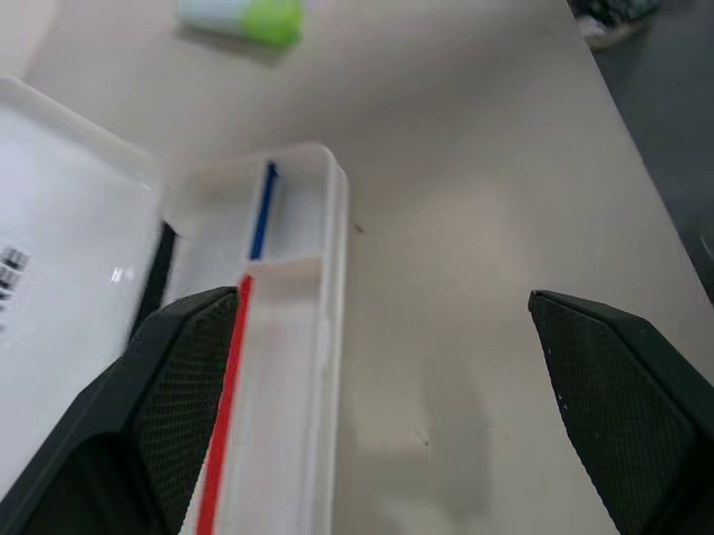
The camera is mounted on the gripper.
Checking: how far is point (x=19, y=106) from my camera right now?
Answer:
Its depth is about 18.2 cm.
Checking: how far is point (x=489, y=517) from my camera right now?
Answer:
Its depth is about 13.4 cm.
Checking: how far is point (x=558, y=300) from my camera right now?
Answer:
Its depth is about 9.4 cm.
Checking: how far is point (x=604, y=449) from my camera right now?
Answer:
Its depth is about 7.4 cm.
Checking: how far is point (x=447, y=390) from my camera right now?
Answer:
Its depth is about 15.8 cm.
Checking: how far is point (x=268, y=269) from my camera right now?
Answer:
Its depth is about 19.4 cm.
